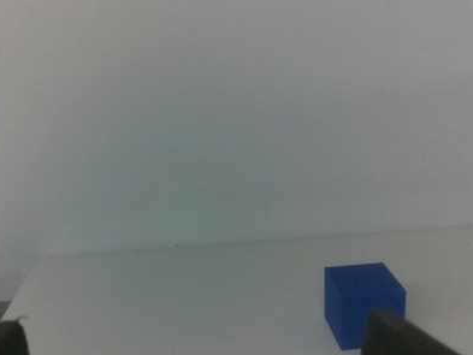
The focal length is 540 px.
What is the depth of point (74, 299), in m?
0.577
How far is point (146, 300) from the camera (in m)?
0.559
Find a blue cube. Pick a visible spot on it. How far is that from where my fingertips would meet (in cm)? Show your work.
Where the fingertips would meet: pixel (201, 349), depth ≈ 11.9 cm
Blue cube: pixel (364, 289), depth ≈ 44.0 cm
Ahead = object depth − fingertip depth = 44.0 − 11.9 = 32.1 cm
Right of the fingertips ≈ 14.1 cm
Down from the fingertips ≈ 2.9 cm
Total distance = √(ahead² + right² + down²) = √(32.1² + 14.1² + 2.9²) = 35.2 cm
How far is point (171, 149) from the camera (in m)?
0.625
